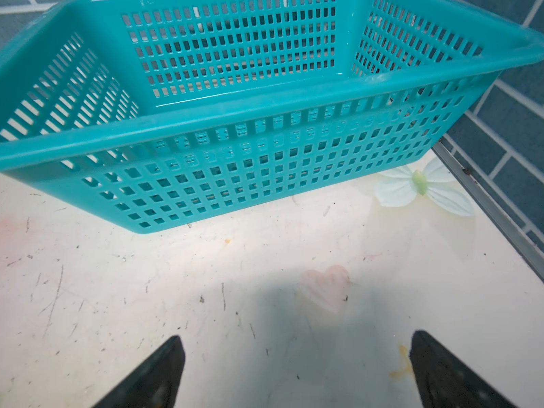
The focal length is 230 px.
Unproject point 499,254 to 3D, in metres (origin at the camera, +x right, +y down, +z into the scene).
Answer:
(0.180, 0.037, 0.162)

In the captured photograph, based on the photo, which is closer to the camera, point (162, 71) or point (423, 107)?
point (423, 107)

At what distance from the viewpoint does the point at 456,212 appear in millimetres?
188

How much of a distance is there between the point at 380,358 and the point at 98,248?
22.6cm

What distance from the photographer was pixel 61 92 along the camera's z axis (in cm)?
20.2

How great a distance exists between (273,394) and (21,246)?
0.764ft

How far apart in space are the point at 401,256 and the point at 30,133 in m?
0.262

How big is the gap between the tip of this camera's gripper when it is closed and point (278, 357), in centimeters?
5.8

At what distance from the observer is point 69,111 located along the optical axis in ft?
0.661

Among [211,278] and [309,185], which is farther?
[309,185]

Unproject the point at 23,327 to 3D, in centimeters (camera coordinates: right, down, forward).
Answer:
(-16.5, 7.8, 16.8)

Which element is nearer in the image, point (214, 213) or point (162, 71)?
point (214, 213)

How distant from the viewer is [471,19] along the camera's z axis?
0.172 m

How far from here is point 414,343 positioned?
0.269ft

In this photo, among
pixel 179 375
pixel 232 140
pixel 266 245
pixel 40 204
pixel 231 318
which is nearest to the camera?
pixel 179 375

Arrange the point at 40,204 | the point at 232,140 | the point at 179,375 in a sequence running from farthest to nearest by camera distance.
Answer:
the point at 40,204, the point at 232,140, the point at 179,375

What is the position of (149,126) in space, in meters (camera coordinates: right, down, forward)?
(-0.052, -0.031, 0.105)

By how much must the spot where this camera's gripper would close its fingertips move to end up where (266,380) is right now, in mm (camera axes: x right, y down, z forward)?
(-11, 43, 40)

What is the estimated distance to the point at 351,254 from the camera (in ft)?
0.573

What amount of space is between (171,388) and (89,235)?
0.175 meters

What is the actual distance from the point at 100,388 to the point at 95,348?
23 millimetres

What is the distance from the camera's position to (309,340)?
142 mm

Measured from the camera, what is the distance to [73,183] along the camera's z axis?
0.132m

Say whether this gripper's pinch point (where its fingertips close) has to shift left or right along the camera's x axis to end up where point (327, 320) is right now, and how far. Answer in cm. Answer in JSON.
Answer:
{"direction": "right", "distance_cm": 2.9}

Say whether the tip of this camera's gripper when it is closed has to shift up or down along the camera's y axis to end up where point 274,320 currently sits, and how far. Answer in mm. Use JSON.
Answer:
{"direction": "down", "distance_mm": 20}

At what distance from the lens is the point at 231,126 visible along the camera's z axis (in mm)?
125
